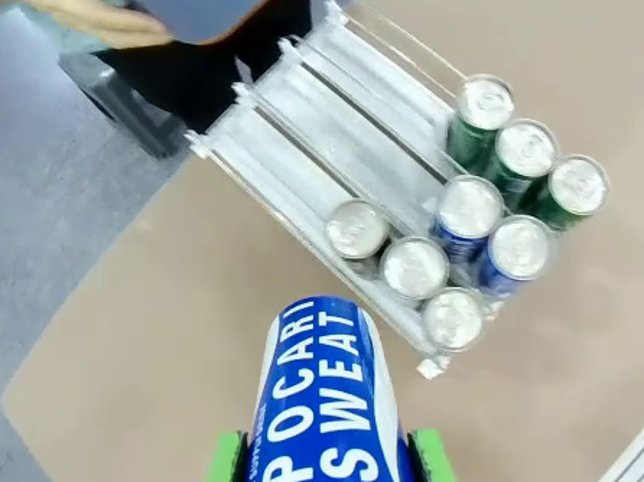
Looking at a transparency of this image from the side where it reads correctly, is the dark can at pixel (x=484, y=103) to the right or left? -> right
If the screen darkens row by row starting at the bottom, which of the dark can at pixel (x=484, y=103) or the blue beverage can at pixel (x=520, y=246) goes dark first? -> the blue beverage can
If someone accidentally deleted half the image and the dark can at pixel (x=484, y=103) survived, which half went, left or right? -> left
